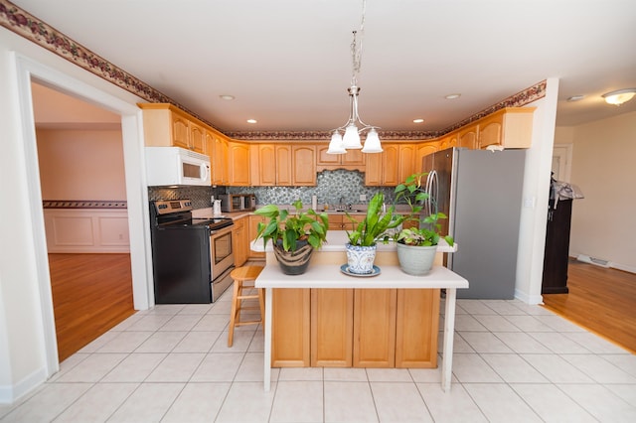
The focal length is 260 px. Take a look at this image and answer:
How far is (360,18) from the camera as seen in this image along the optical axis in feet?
5.65

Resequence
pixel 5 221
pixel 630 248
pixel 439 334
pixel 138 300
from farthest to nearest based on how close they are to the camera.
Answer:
1. pixel 630 248
2. pixel 138 300
3. pixel 439 334
4. pixel 5 221

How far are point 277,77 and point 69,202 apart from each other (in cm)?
502

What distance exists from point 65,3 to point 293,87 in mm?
1813

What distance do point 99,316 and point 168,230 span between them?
1053 mm

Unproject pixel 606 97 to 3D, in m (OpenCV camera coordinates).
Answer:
(3.38, -1.33, 3.06)

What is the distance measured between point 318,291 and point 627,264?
17.5ft

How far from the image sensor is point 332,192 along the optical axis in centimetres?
521

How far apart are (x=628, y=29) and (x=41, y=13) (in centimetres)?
397

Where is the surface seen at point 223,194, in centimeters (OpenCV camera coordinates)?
(-181, -33, 501)

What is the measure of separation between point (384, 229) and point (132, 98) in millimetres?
2797

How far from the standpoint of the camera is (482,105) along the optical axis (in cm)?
349

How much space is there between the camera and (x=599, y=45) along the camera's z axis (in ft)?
6.75

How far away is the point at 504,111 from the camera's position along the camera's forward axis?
9.63ft

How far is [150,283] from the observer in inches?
113

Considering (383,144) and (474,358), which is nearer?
(474,358)

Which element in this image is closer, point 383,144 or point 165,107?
point 165,107

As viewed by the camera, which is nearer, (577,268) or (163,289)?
(163,289)

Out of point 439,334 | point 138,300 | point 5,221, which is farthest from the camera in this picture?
point 138,300

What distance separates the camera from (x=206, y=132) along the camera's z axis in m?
3.59

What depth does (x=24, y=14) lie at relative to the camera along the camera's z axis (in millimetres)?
1669

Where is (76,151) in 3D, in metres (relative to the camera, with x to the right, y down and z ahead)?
(-4.53, -1.13, 4.91)

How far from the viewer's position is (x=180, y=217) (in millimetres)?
3256
